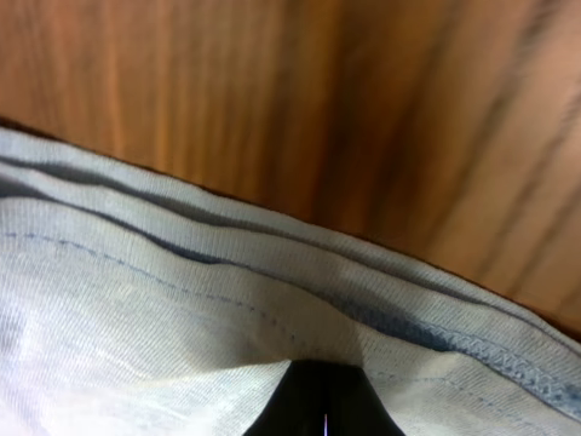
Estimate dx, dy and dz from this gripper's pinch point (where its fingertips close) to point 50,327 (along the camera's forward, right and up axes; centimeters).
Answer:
(0.1, -6.3, 0.9)

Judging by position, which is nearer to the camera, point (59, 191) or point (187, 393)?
point (59, 191)

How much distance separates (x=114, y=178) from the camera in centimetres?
7.8

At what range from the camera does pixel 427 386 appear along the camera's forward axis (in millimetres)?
87

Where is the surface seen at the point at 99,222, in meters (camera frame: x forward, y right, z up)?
(0.081, -0.038, -0.001)

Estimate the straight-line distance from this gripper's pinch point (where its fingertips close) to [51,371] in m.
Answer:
0.07

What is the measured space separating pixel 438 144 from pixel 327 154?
0.02 m

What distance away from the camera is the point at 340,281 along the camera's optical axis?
7.9 cm

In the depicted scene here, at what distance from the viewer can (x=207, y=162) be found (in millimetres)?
72

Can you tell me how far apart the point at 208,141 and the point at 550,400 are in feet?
0.30

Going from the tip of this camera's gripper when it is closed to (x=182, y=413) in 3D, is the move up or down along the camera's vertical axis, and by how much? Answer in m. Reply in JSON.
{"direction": "down", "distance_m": 0.020}

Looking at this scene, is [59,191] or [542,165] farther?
[59,191]

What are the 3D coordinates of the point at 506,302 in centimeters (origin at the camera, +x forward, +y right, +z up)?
(7.6, 4.4, -1.7)

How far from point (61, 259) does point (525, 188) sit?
91mm

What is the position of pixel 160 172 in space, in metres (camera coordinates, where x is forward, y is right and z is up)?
(0.076, -0.024, 0.009)

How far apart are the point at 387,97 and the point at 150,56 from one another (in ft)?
0.12

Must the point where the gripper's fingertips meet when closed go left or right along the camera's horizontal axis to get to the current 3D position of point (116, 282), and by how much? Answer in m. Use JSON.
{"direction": "left", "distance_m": 0.045}

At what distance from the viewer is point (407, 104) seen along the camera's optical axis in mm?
59

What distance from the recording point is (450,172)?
0.06 meters

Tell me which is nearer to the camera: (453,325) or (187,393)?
(453,325)

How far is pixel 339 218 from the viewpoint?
73 mm

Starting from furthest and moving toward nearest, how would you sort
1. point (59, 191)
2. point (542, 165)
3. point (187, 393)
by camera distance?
point (187, 393)
point (59, 191)
point (542, 165)

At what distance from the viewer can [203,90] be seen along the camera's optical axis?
0.212 feet

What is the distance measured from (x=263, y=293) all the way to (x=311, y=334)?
1.4 centimetres

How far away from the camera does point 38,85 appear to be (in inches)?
2.77

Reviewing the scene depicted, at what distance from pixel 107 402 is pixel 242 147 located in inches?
3.55

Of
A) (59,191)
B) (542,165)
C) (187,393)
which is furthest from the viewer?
(187,393)
